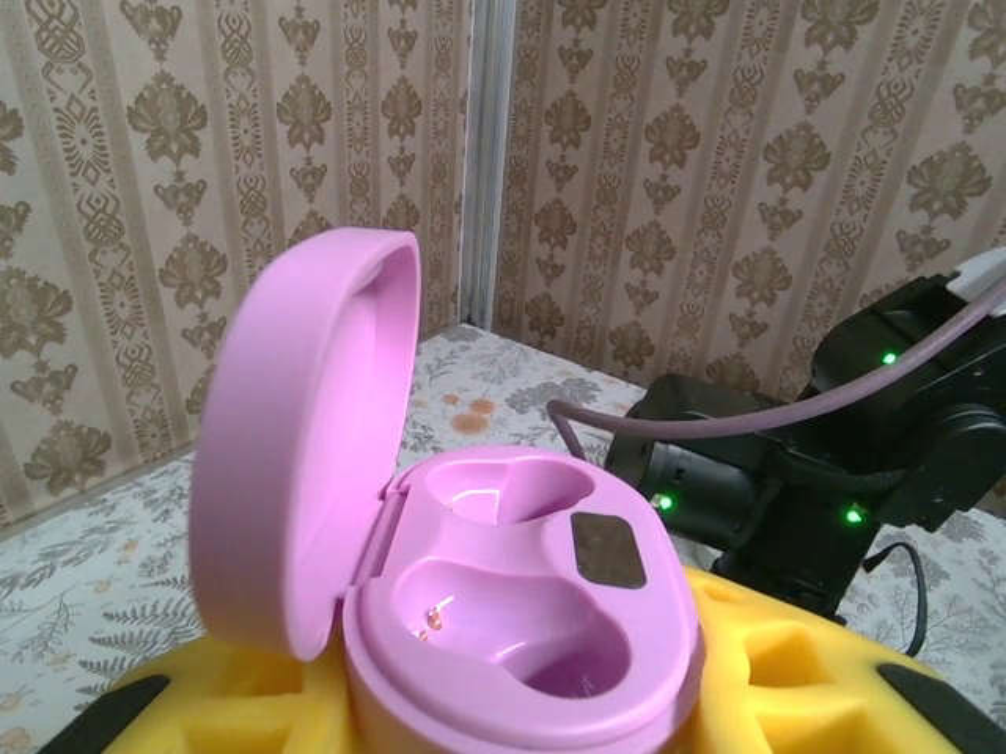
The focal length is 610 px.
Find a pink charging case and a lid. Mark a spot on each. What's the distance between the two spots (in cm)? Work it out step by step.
Pink charging case: at (505, 588), depth ≈ 7.0 cm
Lid: at (312, 377), depth ≈ 5.4 cm
Gap in the image plane ≈ 2.9 cm
Depth gap = 7.0 − 5.4 = 1.6 cm
Straight-line distance = √(gap in the image plane² + depth gap²) = √(2.9² + 1.6²) = 3.3 cm
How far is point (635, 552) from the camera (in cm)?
7.6
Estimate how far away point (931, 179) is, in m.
0.590
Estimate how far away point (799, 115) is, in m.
0.634
